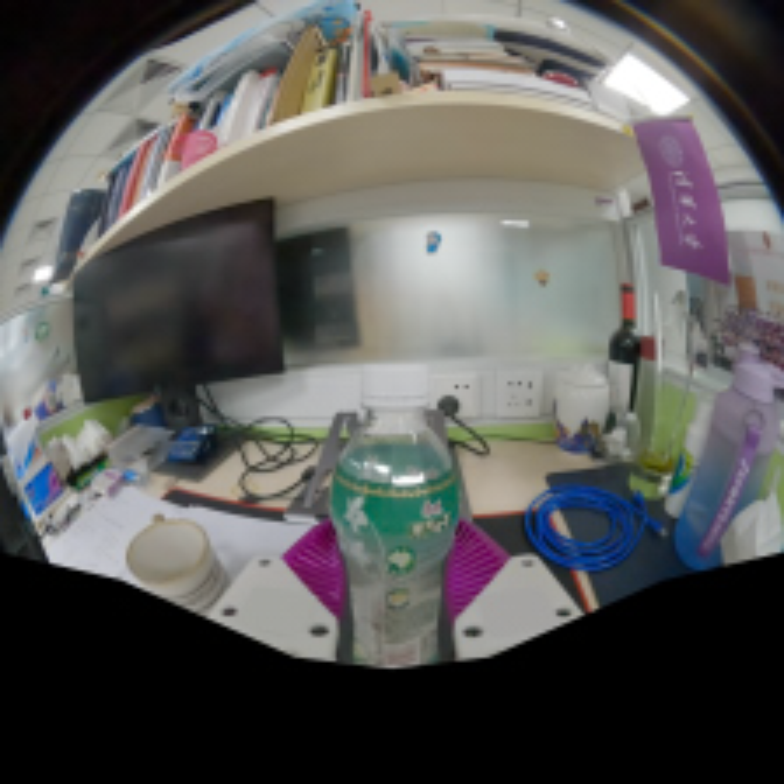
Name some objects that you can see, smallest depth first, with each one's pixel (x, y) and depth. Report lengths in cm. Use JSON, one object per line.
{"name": "blue cable coil", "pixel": [631, 519], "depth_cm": 25.3}
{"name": "dark wine bottle", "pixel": [624, 348], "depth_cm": 39.1}
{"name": "black monitor", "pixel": [180, 306], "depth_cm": 44.2}
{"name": "black cable", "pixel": [278, 449], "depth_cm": 55.6}

